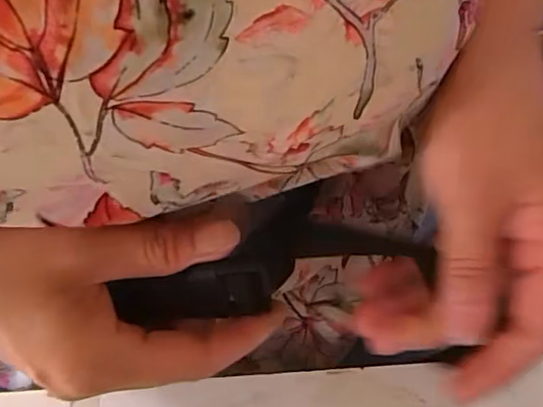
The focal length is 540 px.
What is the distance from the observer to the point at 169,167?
0.552 ft

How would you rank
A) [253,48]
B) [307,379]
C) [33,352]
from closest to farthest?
[253,48] < [33,352] < [307,379]

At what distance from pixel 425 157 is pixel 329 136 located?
0.050 m

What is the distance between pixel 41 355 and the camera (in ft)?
0.585

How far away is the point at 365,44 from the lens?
0.153 meters

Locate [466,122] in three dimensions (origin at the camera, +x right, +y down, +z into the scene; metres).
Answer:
(0.069, -0.028, 0.187)

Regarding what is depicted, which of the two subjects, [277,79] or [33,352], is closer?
[277,79]

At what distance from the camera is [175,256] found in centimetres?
19.9

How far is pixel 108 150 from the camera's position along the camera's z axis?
156 mm

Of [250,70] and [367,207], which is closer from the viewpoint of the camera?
[250,70]

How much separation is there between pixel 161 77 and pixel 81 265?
7.6 centimetres

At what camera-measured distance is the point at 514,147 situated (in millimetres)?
183

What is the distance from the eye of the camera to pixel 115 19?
0.137m

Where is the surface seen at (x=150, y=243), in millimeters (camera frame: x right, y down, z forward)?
(-42, 15, 196)

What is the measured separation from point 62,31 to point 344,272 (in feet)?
0.590

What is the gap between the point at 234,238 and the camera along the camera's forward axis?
0.661 ft

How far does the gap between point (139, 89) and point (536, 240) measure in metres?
0.139

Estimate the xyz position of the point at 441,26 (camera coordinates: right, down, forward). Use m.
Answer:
(0.053, -0.054, 0.168)

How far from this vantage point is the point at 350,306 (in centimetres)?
27.2

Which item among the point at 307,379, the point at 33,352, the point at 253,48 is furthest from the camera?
the point at 307,379

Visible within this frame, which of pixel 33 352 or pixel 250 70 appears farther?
pixel 33 352

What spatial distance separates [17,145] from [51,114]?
0.013 m

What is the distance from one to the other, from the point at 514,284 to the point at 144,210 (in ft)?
0.438
